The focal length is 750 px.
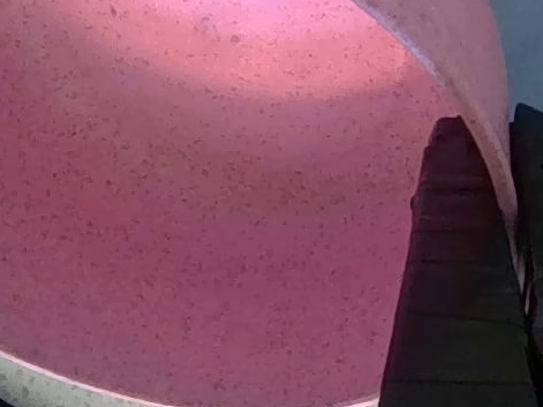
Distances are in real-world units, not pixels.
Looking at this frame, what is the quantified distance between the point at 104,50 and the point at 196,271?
5.6 centimetres

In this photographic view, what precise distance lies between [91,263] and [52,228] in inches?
0.45

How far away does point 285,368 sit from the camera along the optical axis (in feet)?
0.570

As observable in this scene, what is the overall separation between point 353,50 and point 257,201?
44mm

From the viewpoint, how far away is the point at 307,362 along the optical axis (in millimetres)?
172

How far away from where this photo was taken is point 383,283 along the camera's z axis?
17.1 cm

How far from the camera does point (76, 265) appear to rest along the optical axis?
0.184 meters

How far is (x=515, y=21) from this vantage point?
0.154 meters

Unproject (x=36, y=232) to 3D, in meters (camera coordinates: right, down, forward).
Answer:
(-0.051, 0.006, 0.182)

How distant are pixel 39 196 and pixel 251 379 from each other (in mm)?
63

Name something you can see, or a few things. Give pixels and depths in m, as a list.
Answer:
- bowl (75, 126): 0.185 m

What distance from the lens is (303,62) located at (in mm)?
180

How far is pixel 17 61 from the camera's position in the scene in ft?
0.582

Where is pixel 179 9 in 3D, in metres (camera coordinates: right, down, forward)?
(-0.020, -0.045, 0.180)

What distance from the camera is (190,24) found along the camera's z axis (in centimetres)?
18.2
